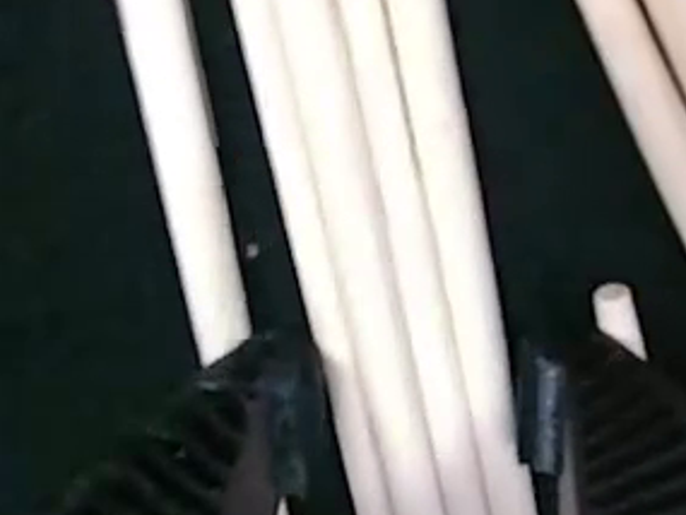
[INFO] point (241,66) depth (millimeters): 108
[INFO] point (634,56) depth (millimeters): 104
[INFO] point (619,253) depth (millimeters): 117
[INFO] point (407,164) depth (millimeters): 112
